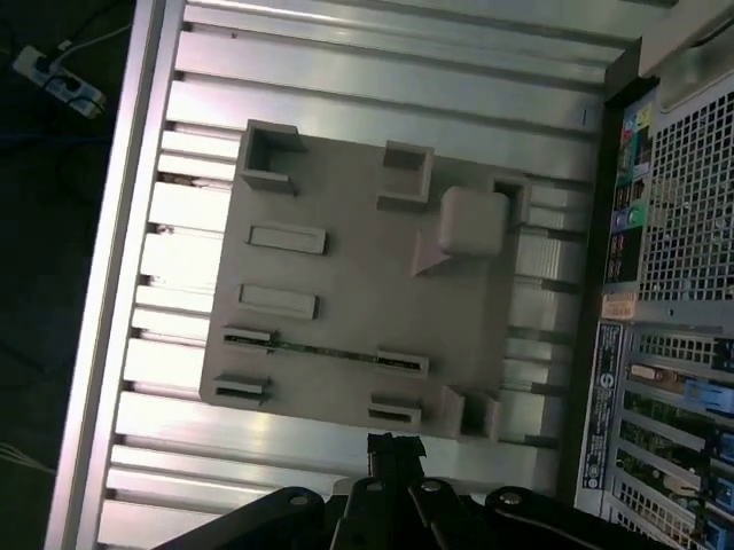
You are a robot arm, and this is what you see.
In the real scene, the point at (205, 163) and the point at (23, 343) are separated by 44.3 inches, point to point.
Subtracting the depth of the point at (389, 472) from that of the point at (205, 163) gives 8.5 inches.
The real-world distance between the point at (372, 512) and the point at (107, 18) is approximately 58.4 inches.
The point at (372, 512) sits 3.9 inches from the camera.
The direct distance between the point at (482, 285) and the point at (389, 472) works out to 9.1 inches.
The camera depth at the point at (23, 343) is 45.1 inches.
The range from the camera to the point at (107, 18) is 46.7 inches.
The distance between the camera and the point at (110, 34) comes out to 46.6 inches.
